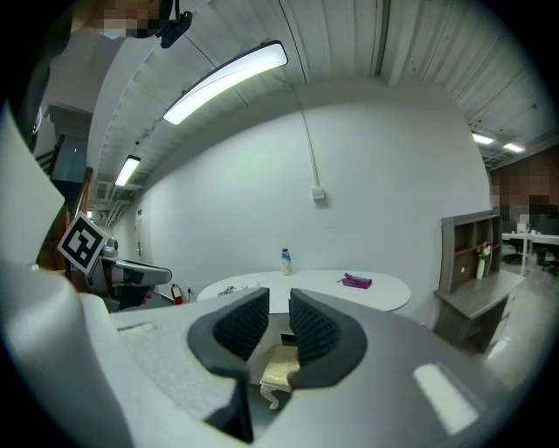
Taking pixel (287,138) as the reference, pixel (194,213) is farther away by sixteen inches.
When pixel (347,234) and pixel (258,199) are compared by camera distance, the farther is pixel (258,199).
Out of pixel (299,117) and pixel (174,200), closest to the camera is pixel (299,117).
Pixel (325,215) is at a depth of thirty-nine inches.
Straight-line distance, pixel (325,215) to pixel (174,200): eighty-four inches.
